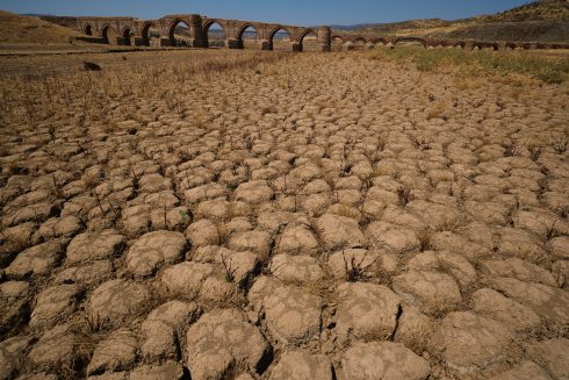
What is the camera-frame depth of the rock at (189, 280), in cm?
166.3
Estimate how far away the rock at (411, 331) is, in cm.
136.1
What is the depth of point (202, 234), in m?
2.027
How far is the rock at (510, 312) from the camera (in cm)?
142.4
